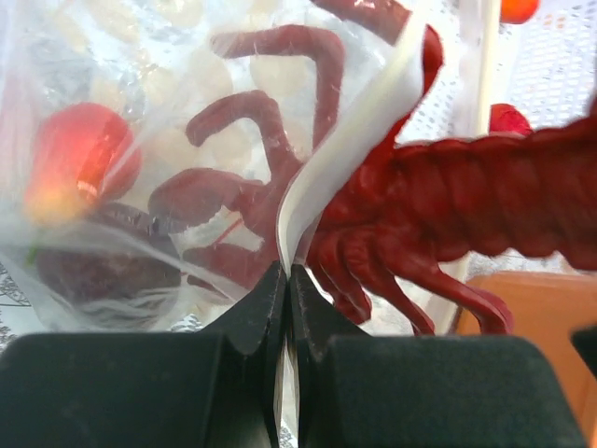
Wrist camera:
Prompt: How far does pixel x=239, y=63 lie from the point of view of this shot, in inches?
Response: Pixel x=239, y=63 sits about 12.2 in away.

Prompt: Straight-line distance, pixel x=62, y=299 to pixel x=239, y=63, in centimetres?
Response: roughly 22.9 cm

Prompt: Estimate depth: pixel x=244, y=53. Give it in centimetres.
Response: It's 31.3 cm away.

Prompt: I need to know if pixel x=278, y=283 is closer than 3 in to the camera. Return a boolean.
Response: False

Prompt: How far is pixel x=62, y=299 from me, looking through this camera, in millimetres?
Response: Close to 250 mm.

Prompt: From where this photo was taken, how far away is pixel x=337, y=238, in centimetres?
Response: 14.2 cm from the camera.

